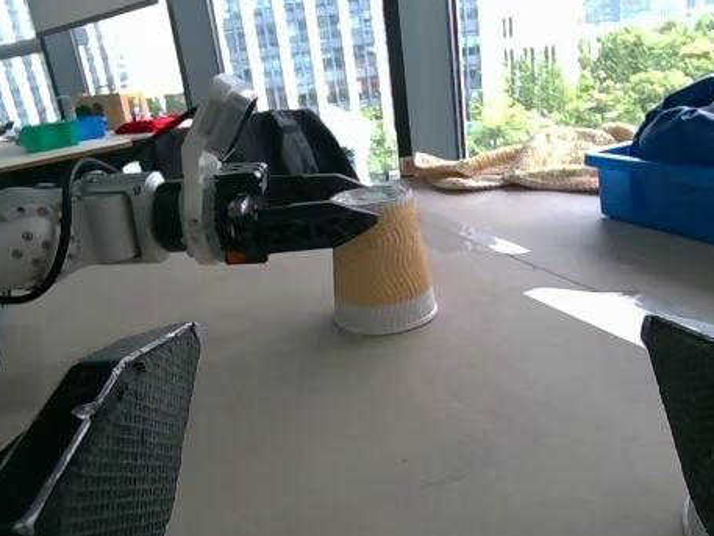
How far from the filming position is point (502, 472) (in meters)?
0.263

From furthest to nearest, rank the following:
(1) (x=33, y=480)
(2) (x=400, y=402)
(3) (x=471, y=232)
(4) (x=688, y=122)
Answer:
(3) (x=471, y=232)
(4) (x=688, y=122)
(2) (x=400, y=402)
(1) (x=33, y=480)

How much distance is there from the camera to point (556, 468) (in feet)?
0.859

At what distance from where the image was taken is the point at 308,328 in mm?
421

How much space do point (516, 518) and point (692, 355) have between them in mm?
176

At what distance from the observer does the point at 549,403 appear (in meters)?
0.305

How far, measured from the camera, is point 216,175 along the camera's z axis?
14.93 inches

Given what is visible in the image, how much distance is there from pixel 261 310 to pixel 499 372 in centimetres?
19.5

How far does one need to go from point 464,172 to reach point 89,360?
70.5 cm

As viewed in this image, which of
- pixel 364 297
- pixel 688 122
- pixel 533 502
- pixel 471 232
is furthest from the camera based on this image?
pixel 471 232

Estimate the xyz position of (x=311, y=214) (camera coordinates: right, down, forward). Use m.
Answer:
(-0.027, -0.031, 0.366)

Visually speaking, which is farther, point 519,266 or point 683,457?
point 519,266

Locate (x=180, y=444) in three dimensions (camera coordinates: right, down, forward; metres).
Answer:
(-0.026, 0.026, 0.091)

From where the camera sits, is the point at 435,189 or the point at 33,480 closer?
the point at 33,480

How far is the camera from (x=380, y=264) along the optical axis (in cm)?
38.6

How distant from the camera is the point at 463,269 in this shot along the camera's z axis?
48.8 centimetres

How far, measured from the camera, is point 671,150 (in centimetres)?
48.3

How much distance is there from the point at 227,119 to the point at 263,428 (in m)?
0.183

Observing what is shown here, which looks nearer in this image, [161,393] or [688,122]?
[161,393]

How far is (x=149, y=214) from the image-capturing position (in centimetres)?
38.6

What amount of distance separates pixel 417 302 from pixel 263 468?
0.153 meters

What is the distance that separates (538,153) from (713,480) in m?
0.691

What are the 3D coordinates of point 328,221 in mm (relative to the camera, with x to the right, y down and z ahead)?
(-16, -27, 367)
